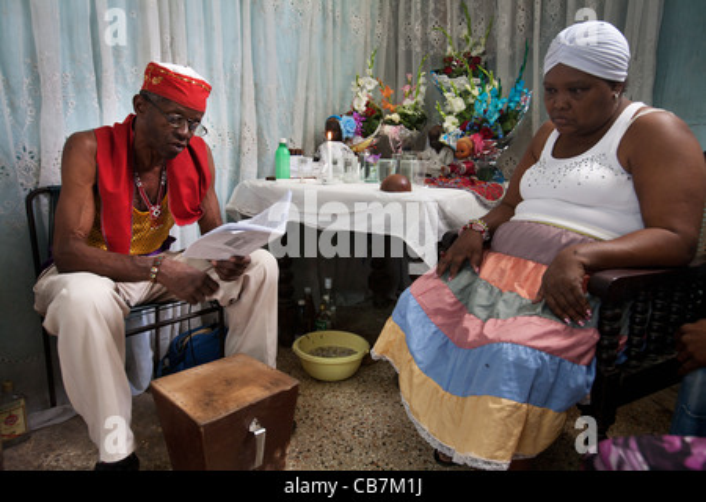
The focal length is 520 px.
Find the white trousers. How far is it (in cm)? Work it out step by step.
Location: (104, 338)
Opposite edges: (60, 363), (276, 294)
Span in pixels = √((276 - 60)² + (363 - 294)²) = 227 px
Actual span ≈ 61.9 cm
Depth = focal length · actual span / span in pixels = 520 · 61.9 / 227 = 141.8 cm
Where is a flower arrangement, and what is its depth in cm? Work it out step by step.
Location: (484, 109)
Opposite edges: (444, 126), (527, 90)
Span in pixels = √((527 - 444)² + (126 - 90)²) = 90 px
Actual span ≈ 38.6 cm
Depth = focal length · actual span / span in pixels = 520 · 38.6 / 90 = 223.0 cm
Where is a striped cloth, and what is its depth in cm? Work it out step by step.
Location: (490, 353)
Opposite edges: (465, 463), (521, 221)
Span in pixels = √((521 - 465)² + (463 - 221)²) = 248 px
Actual span ≈ 62.7 cm
Depth = focal length · actual span / span in pixels = 520 · 62.7 / 248 = 131.5 cm
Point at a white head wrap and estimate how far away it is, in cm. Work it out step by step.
Location: (592, 50)
Opposite edges: (549, 46), (629, 55)
Span in pixels = √((629 - 549)² + (55 - 46)²) = 81 px
Actual span ≈ 21.0 cm
Depth = focal length · actual span / span in pixels = 520 · 21.0 / 81 = 134.8 cm
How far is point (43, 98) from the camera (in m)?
1.804
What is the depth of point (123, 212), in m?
1.641
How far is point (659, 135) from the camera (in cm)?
129.6
